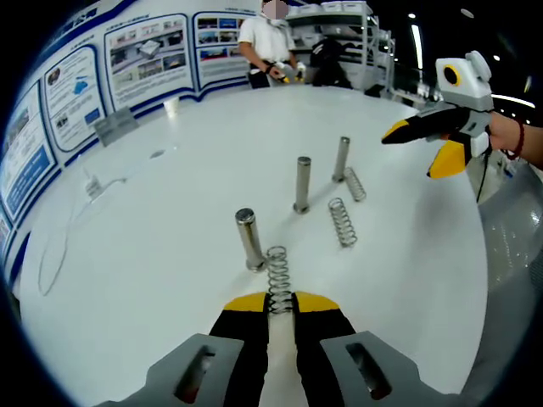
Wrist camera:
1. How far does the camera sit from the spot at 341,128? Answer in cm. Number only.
37.5
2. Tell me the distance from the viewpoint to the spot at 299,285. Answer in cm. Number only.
12.7
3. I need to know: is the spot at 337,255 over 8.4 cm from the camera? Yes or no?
Yes.
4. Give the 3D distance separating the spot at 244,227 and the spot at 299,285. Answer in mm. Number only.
65
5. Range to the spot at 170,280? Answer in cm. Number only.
12.8
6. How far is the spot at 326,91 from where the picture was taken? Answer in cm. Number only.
98.0
